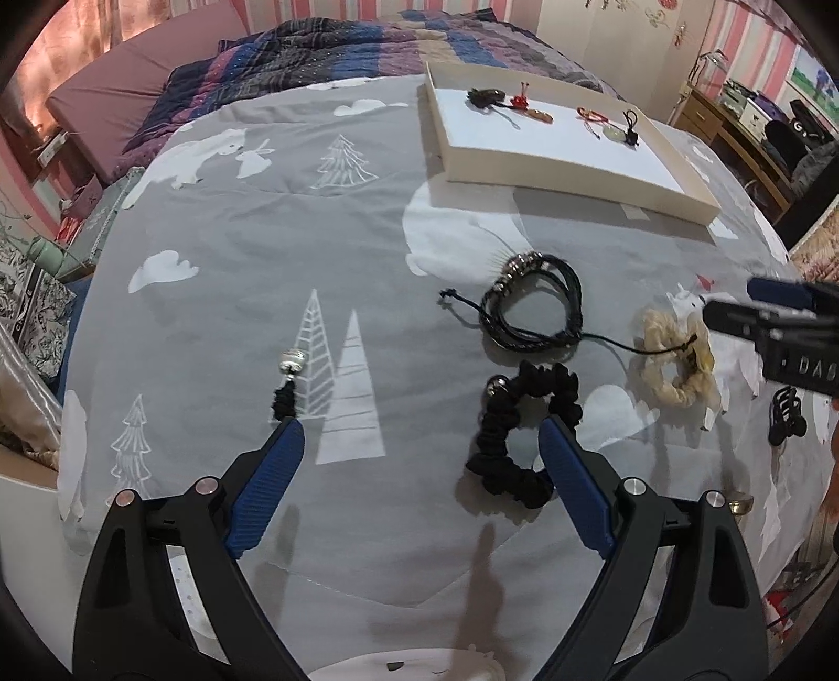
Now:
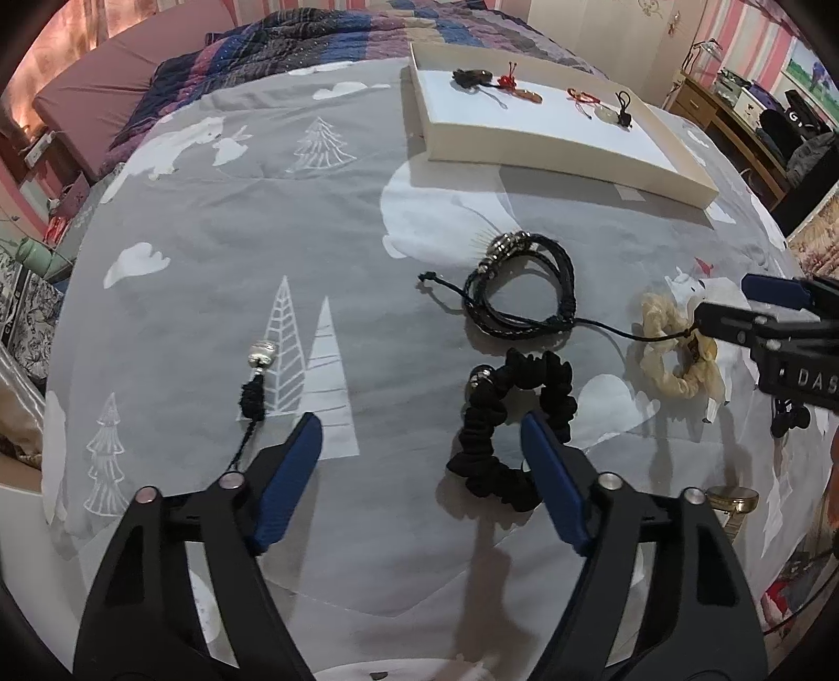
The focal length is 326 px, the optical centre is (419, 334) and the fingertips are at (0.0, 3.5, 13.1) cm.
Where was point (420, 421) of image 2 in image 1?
[440, 425]
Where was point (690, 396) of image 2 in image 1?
[688, 405]
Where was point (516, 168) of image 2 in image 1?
[528, 190]
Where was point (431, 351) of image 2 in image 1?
[451, 362]
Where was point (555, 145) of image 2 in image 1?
[565, 168]
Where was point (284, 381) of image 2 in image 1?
[314, 387]
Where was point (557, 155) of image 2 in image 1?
[567, 178]
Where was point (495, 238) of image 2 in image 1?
[510, 258]
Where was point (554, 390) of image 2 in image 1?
[562, 398]
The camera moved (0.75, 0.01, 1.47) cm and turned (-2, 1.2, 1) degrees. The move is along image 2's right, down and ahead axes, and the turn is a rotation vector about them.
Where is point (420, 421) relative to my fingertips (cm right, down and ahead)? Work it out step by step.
Same point in image 1: (440, 425)
Lens distortion: too large to triangulate
Depth by eye ≈ 14.4 cm
Right of the camera ≈ 0.1 cm
Down from the camera ≈ 4.0 cm
From the fingertips = (right, down, depth) - fingertips = (0.1, 4.0, 14.4) - (0.0, 3.5, 13.1) = (0.1, 0.5, 1.3) cm
Would the fingertips close on that exact spot? maybe
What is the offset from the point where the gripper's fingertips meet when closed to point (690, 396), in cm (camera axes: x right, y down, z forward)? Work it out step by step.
Same point in image 1: (688, 405)
Lens distortion: too large to triangulate
Depth by eye ≈ 14.4 cm
Right of the camera ≈ 16.6 cm
Down from the camera ≈ 3.8 cm
From the fingertips = (right, down, depth) - fingertips = (16.6, 3.8, 14.4) - (0.0, 3.5, 13.1) = (16.6, 0.3, 1.3) cm
Would the fingertips close on that exact spot? no
